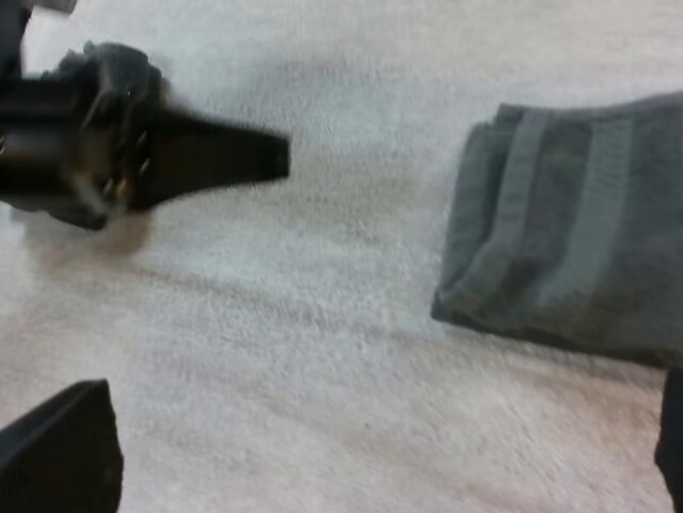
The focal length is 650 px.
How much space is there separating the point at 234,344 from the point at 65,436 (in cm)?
39.8

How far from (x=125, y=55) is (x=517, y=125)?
327 mm

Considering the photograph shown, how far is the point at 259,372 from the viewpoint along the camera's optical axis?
0.46m

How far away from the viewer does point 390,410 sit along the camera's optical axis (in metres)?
0.41

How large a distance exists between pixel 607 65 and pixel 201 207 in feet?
1.03

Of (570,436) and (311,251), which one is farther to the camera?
(311,251)

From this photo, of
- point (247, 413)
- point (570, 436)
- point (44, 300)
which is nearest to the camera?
point (570, 436)

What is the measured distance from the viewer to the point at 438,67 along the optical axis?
18.34 inches

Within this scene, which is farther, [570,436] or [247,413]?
[247,413]

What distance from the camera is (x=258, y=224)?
0.50 m

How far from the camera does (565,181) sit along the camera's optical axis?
386mm

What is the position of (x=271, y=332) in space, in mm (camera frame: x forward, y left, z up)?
(463, 55, -47)

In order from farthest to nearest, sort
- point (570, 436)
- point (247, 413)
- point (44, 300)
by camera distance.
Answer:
point (44, 300) > point (247, 413) > point (570, 436)

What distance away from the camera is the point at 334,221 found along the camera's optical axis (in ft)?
1.53

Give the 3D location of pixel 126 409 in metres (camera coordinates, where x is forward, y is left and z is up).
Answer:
(0.503, 0.171, -0.110)

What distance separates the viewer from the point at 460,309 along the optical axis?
1.266 ft

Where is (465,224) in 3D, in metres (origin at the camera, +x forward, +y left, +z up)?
(0.405, -0.073, 0.026)

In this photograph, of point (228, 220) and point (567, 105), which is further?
point (228, 220)

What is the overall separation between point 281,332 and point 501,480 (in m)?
0.18

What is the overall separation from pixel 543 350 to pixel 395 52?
247 millimetres

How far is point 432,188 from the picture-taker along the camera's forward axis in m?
0.44

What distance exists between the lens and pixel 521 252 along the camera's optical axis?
37.2 cm

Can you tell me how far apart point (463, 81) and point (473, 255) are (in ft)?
0.45
